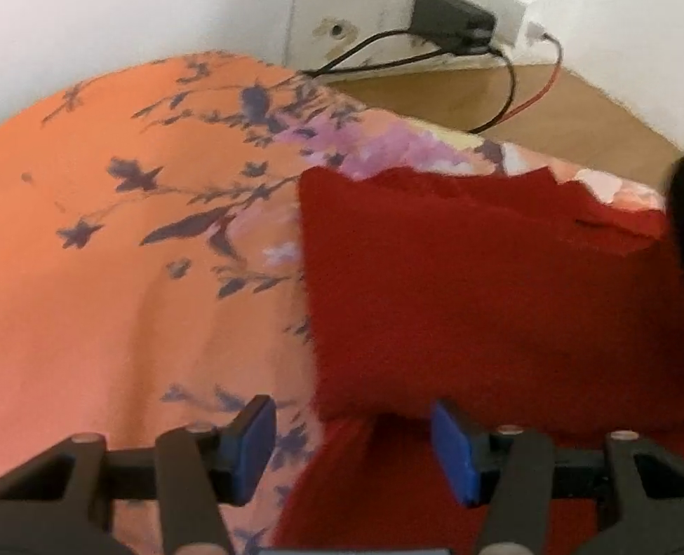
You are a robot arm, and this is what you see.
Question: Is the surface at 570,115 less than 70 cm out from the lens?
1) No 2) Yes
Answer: 2) Yes

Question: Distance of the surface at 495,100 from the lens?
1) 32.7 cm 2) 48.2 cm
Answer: 2) 48.2 cm

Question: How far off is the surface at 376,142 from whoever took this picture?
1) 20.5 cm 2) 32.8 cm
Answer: 2) 32.8 cm

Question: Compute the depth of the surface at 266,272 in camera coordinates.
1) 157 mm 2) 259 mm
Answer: 2) 259 mm

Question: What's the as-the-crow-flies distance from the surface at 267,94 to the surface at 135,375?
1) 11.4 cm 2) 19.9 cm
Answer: 2) 19.9 cm

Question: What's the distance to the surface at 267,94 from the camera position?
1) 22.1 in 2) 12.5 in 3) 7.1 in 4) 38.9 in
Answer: 2) 12.5 in

